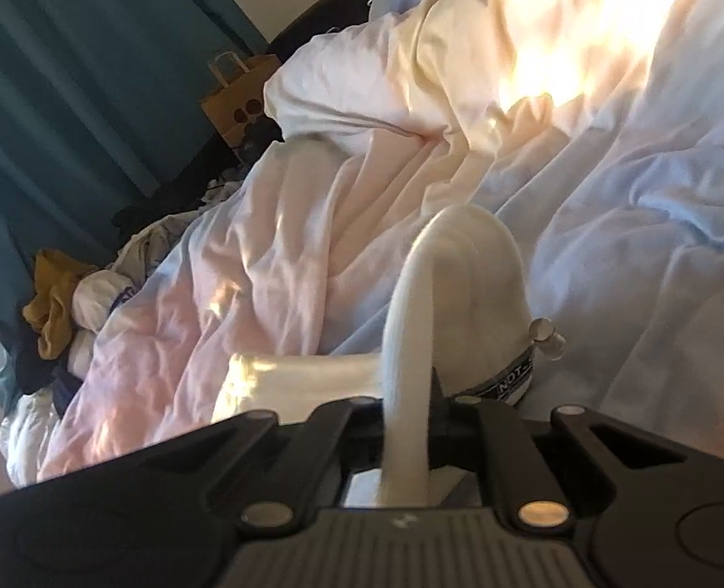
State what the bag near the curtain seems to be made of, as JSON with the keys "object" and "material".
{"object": "bag", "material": "paper"}

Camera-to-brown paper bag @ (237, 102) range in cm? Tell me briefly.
Looks like 146.9 centimetres.

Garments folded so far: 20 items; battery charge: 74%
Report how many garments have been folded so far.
20 items

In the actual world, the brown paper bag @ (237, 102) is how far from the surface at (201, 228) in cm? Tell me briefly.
Roughly 116.6 centimetres.

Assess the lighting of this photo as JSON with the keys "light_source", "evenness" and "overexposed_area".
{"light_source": "appears to be sunlight", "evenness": "uneven, with bright patches and shade", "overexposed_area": "top right, on the bedding"}

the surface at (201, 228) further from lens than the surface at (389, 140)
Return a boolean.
True

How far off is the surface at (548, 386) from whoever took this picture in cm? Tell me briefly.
Estimated at 17.3 centimetres.

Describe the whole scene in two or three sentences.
A black gripper is holding a piece of white fabric, with a dark label and a small round toggle on it, above a bed with rumpled pastel bedding. Clothes and other items are piled along the left side of the bed, near a brown bag with handles. A blue-green curtain hangs in the upper left.

